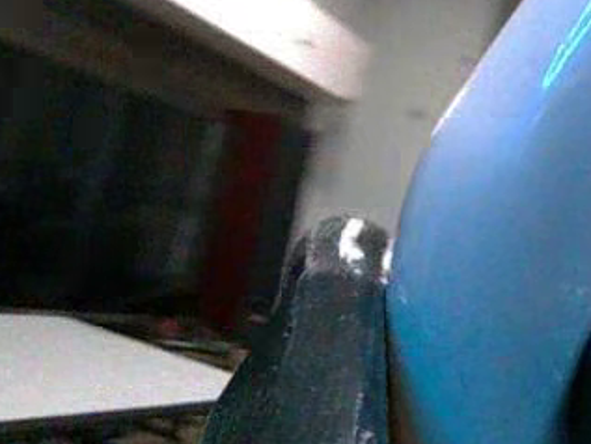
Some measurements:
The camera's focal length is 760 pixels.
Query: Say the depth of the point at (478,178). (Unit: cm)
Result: 6.6
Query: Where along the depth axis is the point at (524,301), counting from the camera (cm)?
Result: 6.5
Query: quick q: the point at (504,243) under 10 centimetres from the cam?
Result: yes
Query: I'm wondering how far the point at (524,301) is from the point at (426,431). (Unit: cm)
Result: 1.6
